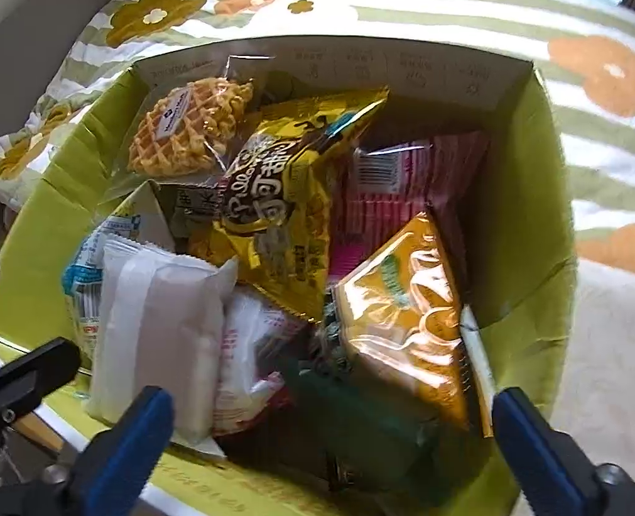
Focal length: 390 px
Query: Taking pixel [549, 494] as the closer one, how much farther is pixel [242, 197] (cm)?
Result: 11.4
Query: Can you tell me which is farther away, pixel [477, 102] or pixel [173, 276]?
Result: pixel [477, 102]
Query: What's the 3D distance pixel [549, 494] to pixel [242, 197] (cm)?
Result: 16.5
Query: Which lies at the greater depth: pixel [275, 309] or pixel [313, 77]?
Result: pixel [313, 77]
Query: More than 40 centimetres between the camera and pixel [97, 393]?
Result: No
